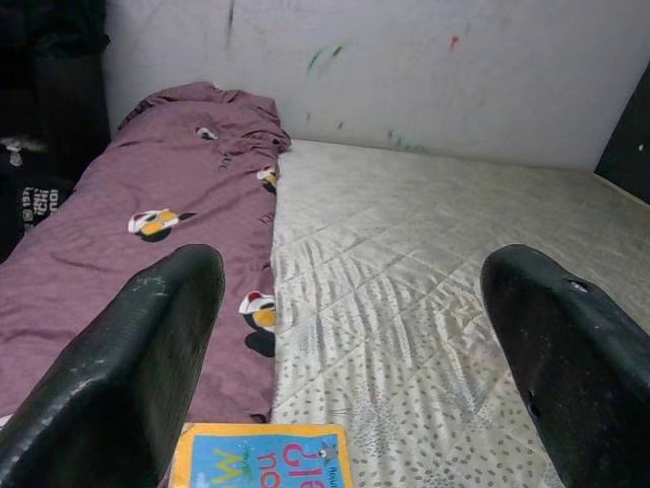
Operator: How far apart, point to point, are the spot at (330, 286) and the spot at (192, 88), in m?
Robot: roughly 0.883 m
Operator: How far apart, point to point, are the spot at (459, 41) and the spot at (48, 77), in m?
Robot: roughly 1.186 m
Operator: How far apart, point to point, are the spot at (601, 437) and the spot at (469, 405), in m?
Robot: roughly 0.558 m
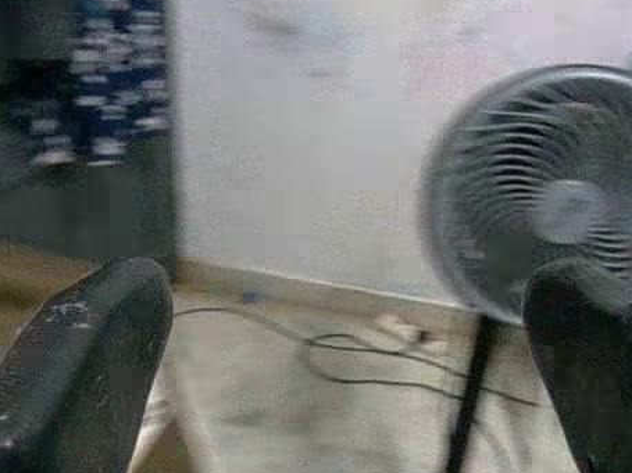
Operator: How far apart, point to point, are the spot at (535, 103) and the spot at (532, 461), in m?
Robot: roughly 0.827 m
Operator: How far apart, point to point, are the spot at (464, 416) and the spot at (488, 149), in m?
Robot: roughly 0.418 m
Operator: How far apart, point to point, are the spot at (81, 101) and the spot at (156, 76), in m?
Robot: roughly 0.252 m
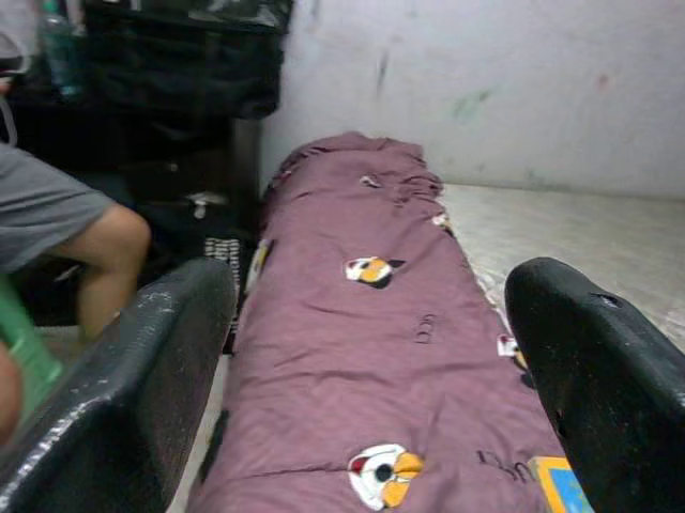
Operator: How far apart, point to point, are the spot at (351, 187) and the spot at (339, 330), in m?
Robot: roughly 0.602 m
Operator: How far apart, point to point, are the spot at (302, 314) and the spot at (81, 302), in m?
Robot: roughly 0.502 m
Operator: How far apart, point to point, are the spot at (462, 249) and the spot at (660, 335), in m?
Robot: roughly 1.020 m
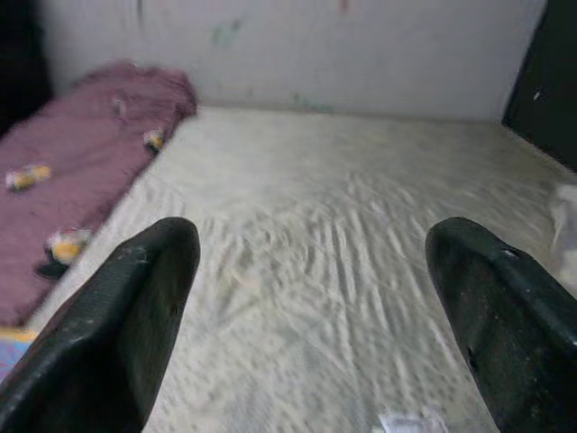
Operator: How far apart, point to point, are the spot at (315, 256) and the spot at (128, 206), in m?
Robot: roughly 0.443 m
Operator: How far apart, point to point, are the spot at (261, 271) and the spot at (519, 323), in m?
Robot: roughly 0.617 m
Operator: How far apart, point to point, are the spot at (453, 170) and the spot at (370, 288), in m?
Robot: roughly 0.613 m
